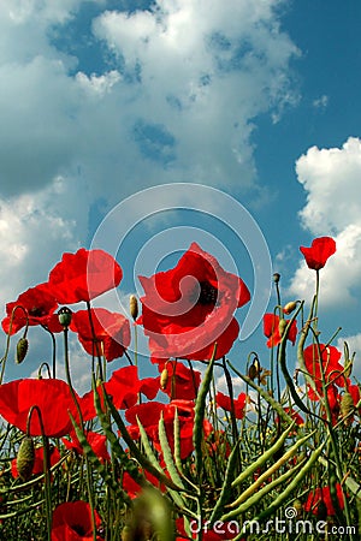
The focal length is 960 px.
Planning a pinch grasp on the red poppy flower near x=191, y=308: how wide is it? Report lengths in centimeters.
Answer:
6.6 cm
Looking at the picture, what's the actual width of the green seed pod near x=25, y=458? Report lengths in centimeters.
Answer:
0.9 cm
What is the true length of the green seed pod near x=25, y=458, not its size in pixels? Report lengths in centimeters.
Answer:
2.3 cm
